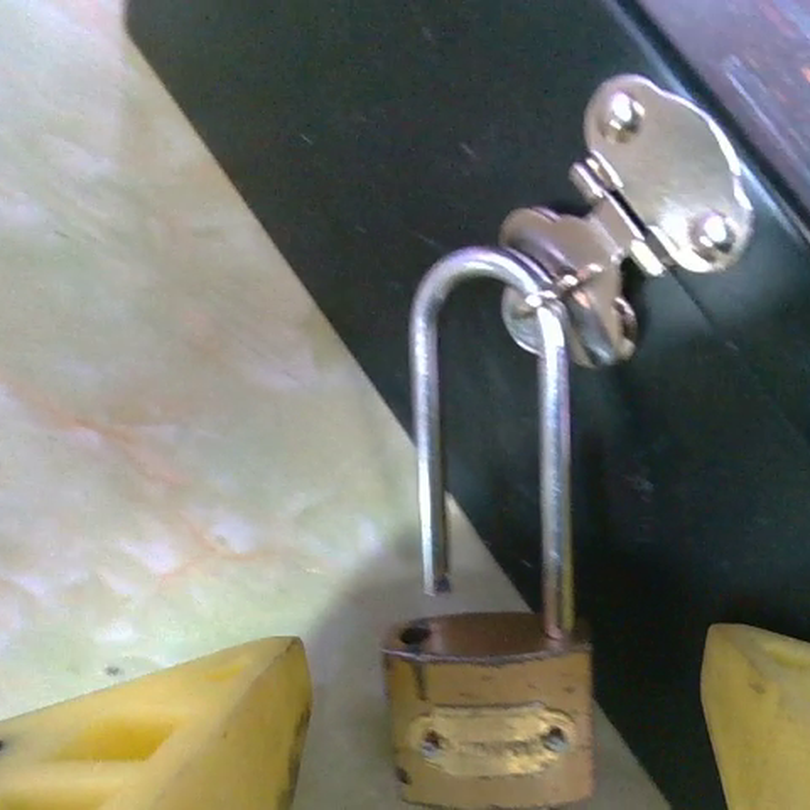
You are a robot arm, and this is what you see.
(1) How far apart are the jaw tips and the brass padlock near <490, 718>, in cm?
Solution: 0.9 centimetres
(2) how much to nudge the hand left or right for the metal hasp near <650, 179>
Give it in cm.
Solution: right: 1.7 centimetres
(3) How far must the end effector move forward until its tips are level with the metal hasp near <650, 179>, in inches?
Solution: 0.6 inches
